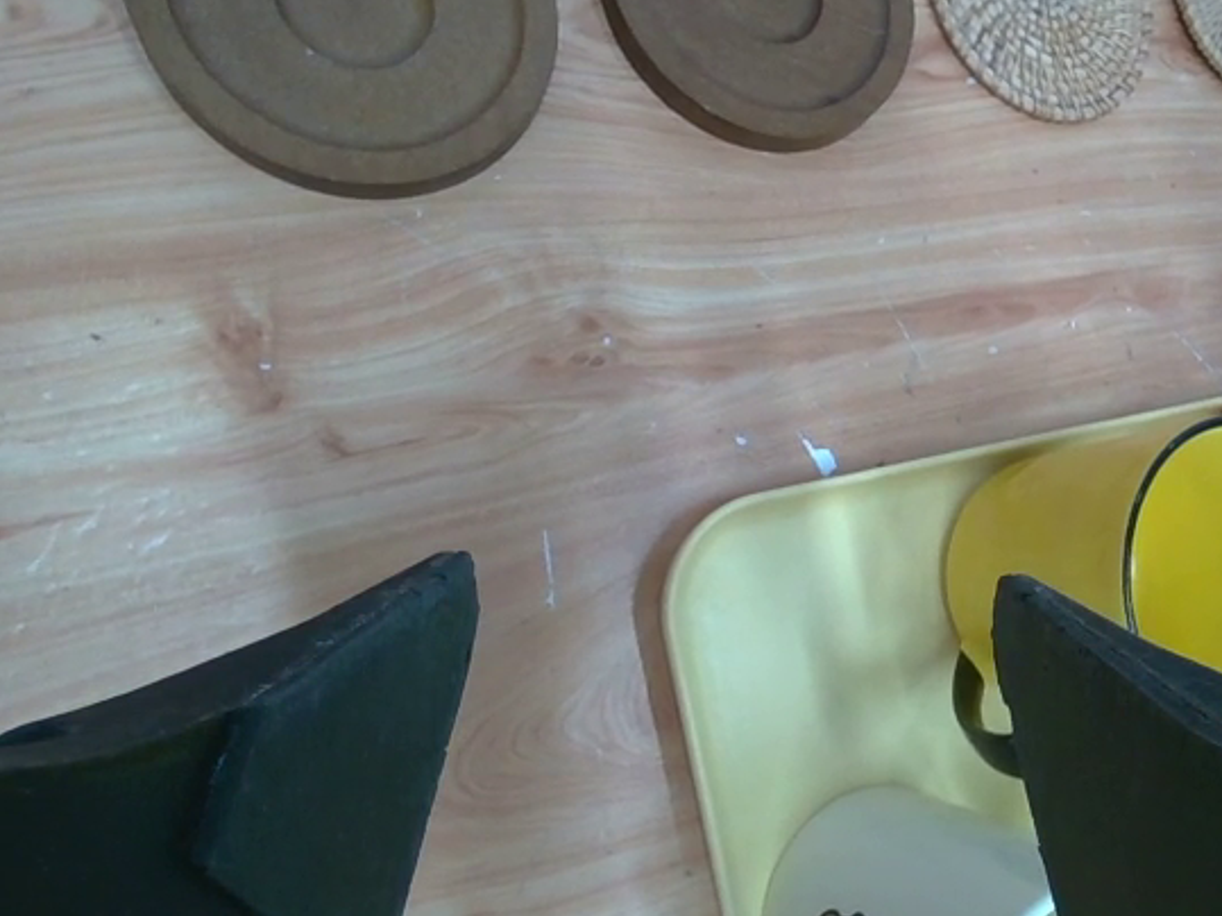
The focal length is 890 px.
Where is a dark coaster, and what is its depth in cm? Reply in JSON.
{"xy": [370, 60], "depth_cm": 24.2}
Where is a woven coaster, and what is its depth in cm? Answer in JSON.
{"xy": [1041, 3], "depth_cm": 33.5}
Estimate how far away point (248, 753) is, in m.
0.081
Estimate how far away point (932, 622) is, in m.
0.293
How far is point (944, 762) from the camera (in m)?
0.289
